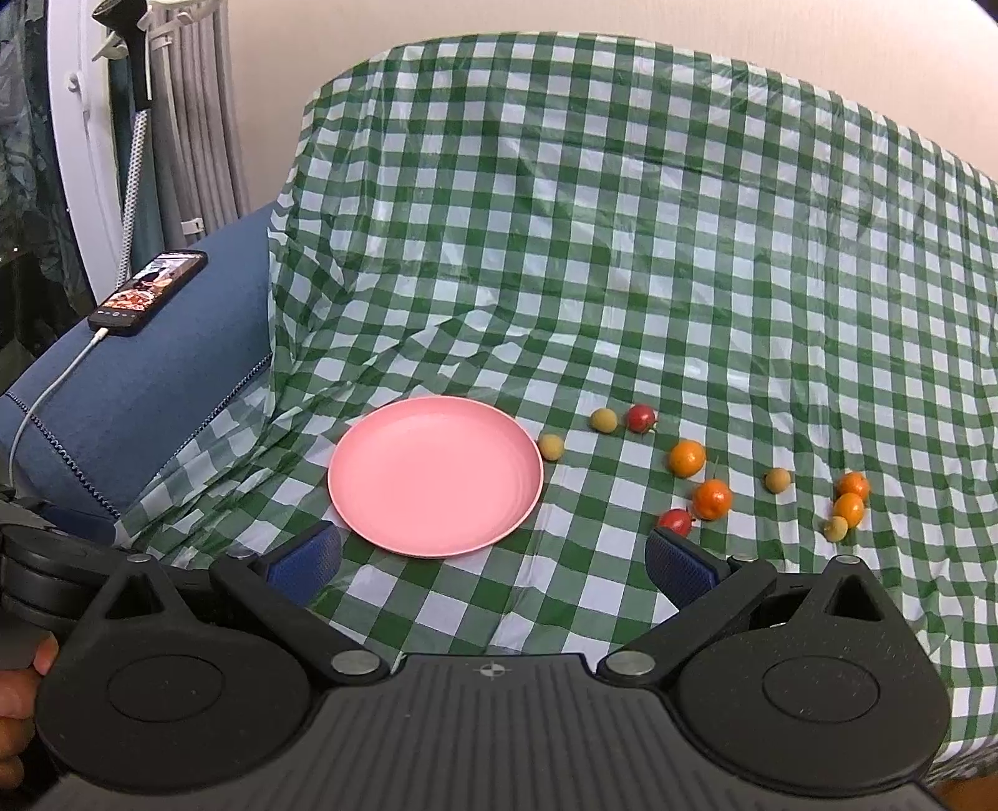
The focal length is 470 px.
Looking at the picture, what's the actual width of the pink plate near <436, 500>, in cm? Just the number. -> 20.4
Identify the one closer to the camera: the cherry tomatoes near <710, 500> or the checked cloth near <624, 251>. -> cherry tomatoes
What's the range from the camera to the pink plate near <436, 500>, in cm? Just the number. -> 41.6
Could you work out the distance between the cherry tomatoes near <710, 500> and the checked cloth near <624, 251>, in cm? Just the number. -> 38.3
